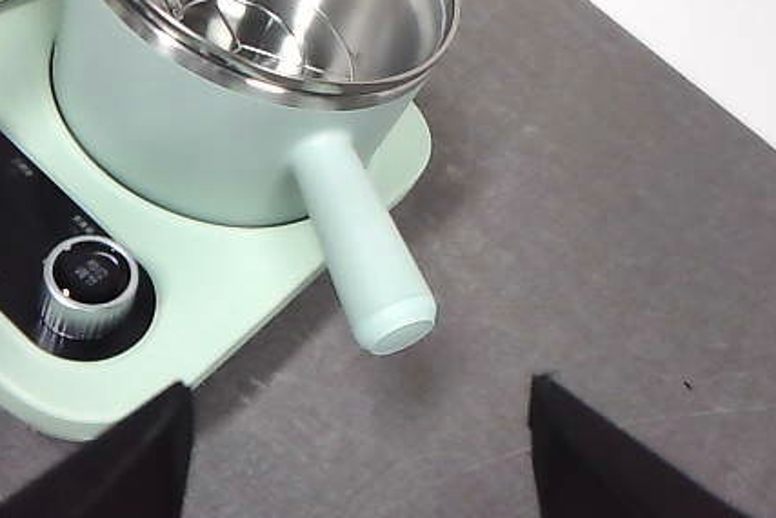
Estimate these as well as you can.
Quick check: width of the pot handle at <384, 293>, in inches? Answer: 1.1 inches or so.
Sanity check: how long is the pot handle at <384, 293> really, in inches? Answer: Somewhere around 3.4 inches.
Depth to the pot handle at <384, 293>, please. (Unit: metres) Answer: Approximately 0.284 metres.
